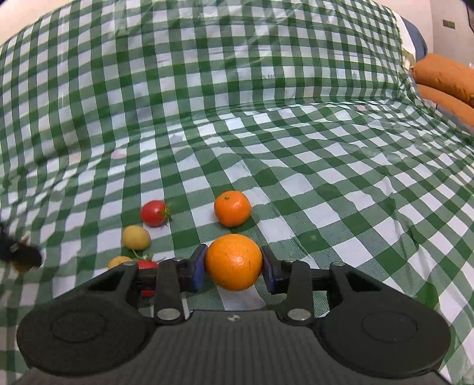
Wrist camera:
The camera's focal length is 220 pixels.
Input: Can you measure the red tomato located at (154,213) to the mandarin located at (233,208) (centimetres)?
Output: 8.8
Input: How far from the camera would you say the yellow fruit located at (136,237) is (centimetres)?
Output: 20.9
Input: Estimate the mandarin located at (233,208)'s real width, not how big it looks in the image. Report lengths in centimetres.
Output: 3.9
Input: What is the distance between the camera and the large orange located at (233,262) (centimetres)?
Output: 11.8
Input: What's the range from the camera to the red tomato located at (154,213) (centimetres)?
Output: 23.5
